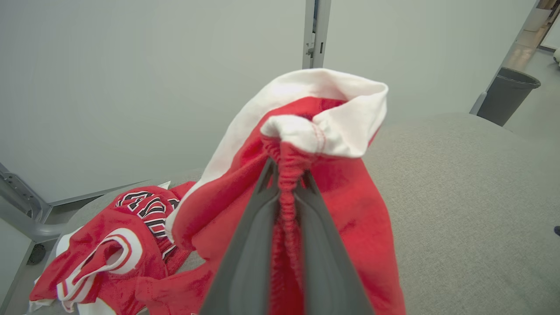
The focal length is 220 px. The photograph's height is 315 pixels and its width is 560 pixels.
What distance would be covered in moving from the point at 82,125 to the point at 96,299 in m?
0.621

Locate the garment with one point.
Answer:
(358, 218)

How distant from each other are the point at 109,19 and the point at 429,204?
2.629ft

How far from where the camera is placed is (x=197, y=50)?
1.974 ft

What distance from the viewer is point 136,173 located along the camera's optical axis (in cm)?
76.9

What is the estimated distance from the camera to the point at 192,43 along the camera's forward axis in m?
0.588

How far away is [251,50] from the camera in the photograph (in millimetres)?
650

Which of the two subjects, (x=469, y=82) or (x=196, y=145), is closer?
(x=196, y=145)

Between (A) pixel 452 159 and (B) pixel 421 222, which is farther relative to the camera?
(A) pixel 452 159

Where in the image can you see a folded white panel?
[345, 117]

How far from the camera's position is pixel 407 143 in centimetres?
50.6

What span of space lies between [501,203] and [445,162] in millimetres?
117

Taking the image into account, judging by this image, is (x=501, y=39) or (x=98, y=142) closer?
(x=98, y=142)

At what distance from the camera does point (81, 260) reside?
0.244 meters

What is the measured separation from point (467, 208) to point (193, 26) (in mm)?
739

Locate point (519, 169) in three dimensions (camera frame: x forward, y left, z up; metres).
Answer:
(0.439, -0.522, -0.047)

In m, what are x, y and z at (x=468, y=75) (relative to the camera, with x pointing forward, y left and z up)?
(0.991, -0.898, 0.352)

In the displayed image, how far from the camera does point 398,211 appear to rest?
0.352m

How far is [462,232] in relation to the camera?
324 millimetres
